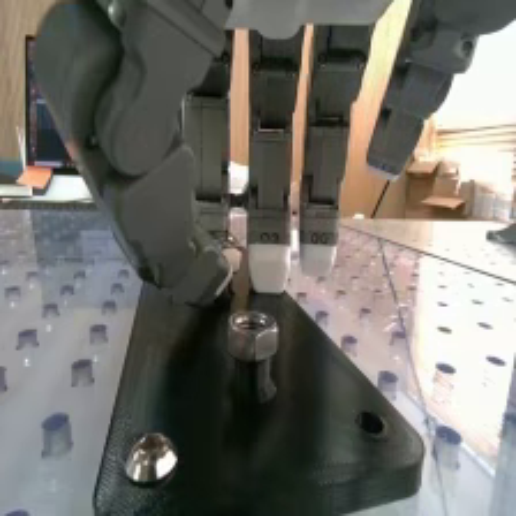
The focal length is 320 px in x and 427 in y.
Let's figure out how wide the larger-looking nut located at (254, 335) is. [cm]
1.2 centimetres
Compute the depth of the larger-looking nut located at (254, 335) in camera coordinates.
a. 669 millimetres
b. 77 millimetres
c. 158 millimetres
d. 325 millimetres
b.
